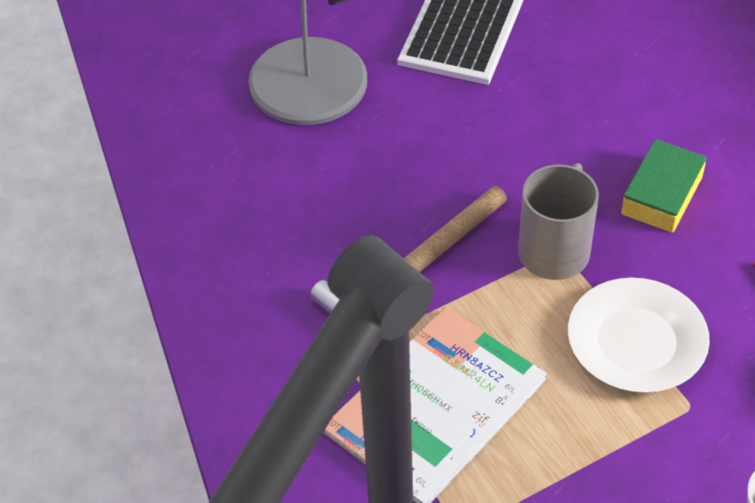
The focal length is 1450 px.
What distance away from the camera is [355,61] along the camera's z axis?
1.98m

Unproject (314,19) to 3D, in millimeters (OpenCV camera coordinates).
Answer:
(-90, -330, 2063)

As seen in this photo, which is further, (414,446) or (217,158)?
(217,158)

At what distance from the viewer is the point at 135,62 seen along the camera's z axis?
2016mm

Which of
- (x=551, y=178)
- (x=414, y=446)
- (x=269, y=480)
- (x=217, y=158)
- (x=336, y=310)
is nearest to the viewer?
(x=269, y=480)

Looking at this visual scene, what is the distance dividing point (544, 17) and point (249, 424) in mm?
767

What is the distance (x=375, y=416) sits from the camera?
45.38 inches

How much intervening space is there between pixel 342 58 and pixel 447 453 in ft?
2.07

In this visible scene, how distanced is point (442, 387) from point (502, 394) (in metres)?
0.07

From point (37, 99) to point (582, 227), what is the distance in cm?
178.3

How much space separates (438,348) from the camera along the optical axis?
1.69 m

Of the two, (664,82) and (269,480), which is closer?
(269,480)

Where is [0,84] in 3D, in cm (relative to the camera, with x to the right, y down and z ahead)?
(-82.6, -36.6, 318.7)

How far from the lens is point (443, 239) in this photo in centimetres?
177.4

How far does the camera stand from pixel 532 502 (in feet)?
5.17

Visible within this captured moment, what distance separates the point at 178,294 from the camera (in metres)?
1.76

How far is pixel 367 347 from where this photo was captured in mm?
1015

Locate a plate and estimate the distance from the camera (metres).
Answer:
[638,335], 1.703 metres

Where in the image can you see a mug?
(553, 237)
